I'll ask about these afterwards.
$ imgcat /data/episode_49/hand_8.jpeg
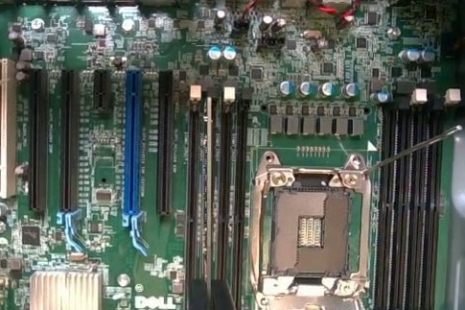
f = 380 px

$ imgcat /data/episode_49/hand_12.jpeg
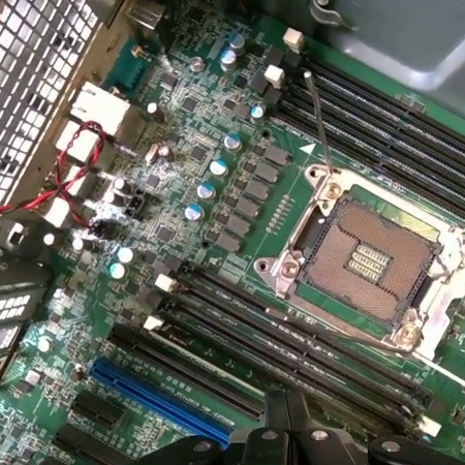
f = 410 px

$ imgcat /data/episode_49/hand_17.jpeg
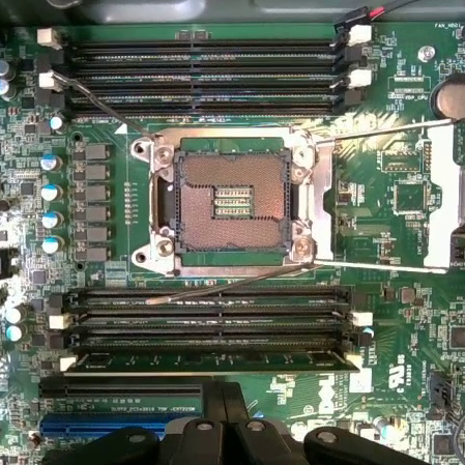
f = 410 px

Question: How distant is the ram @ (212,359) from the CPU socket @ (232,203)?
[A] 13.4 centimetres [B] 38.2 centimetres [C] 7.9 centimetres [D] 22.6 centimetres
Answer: C

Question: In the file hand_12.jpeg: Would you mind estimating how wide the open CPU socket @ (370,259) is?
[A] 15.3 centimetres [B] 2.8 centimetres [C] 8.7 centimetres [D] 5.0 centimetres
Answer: C

